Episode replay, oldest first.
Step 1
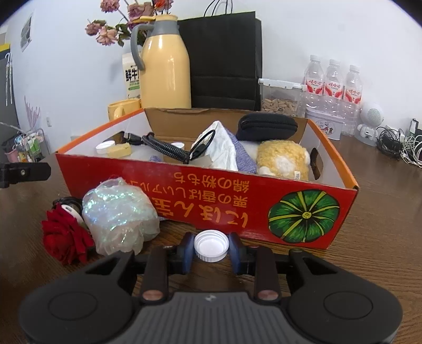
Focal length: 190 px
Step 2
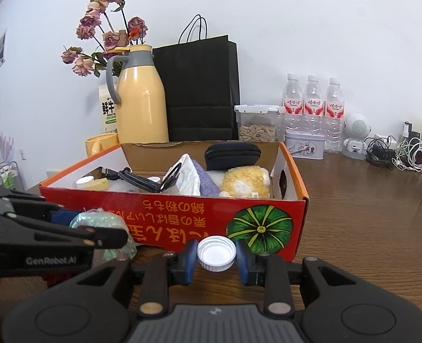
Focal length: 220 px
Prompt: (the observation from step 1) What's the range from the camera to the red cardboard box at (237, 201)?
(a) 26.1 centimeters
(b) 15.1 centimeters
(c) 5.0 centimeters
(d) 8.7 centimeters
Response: b

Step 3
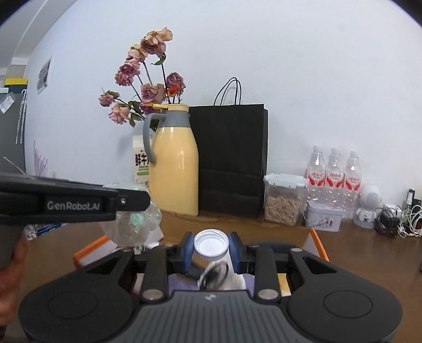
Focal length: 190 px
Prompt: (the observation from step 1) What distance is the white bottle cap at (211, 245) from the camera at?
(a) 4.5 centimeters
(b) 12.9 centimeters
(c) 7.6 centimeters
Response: b

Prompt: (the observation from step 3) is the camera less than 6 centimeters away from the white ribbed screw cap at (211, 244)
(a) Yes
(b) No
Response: b

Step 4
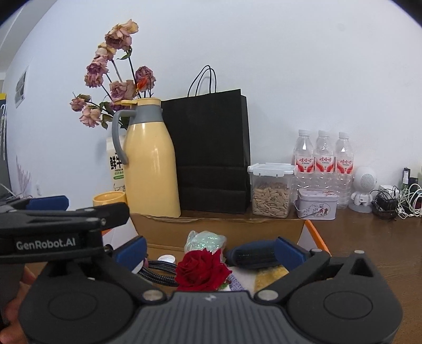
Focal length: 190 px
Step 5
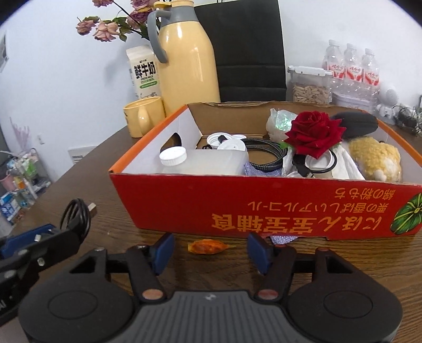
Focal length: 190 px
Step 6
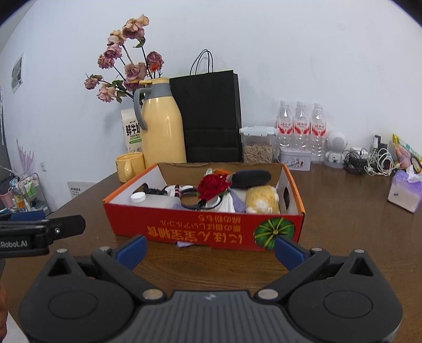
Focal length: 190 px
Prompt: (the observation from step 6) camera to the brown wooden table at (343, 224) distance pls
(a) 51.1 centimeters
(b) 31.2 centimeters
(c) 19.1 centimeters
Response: b

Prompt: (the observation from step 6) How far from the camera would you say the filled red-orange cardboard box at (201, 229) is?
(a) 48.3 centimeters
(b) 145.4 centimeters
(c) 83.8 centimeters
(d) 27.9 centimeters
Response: d

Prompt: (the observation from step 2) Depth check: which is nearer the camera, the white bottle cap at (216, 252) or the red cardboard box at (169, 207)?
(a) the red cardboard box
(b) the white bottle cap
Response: b

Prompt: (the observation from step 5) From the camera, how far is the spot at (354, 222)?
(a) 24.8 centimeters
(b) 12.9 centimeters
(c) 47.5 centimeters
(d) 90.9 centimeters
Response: b

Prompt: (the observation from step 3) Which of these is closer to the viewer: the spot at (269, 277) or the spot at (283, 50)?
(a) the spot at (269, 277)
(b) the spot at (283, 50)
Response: a

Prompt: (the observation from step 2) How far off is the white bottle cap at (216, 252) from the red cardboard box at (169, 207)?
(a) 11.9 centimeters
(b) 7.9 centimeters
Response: b

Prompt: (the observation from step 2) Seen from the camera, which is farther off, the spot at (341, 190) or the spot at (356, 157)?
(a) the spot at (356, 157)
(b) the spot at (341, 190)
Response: a

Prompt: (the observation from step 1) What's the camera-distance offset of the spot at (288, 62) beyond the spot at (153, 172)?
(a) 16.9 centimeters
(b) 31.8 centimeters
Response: b

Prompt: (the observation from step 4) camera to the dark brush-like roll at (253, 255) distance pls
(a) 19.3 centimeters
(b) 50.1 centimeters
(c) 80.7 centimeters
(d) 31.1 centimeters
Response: a

